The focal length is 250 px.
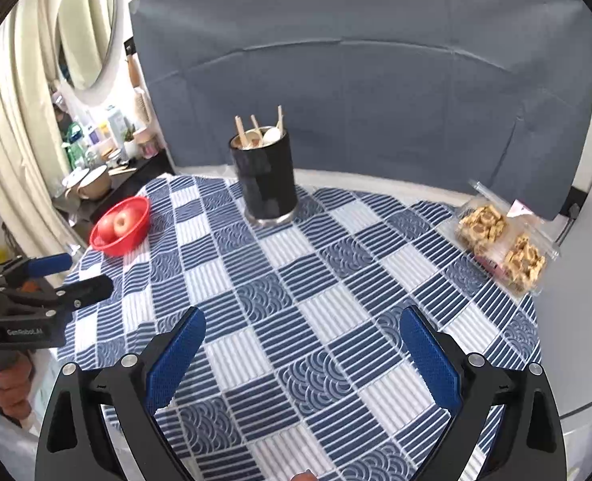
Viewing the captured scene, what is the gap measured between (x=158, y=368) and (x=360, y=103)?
499 millimetres

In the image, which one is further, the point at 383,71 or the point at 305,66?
the point at 305,66

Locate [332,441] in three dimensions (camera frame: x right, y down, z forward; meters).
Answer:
(0.040, 0.225, 0.206)

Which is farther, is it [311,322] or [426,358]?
[311,322]

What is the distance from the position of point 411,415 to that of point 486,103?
0.520 m

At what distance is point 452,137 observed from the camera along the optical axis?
1.265 feet

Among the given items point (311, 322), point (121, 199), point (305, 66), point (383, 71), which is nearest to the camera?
point (311, 322)

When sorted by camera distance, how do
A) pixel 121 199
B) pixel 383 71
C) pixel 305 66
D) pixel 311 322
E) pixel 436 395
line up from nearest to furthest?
pixel 436 395 → pixel 311 322 → pixel 383 71 → pixel 305 66 → pixel 121 199

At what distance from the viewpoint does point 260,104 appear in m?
0.492

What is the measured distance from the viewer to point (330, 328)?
0.311 metres

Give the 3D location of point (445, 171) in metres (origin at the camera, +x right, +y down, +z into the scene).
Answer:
(0.318, -0.148, 0.444)

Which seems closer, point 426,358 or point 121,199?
point 426,358

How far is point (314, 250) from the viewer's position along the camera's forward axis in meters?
0.410

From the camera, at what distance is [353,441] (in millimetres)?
202

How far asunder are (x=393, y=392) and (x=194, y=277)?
349 millimetres

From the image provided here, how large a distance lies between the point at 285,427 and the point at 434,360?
0.234m

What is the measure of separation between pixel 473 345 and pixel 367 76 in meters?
0.479

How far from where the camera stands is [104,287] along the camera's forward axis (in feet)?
0.447

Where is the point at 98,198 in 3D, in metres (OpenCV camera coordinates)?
(-0.573, -0.122, 0.538)

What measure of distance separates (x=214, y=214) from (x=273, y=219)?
0.474 feet

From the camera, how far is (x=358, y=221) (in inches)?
17.61

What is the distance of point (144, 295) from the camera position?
374mm

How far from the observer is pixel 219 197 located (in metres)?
0.558
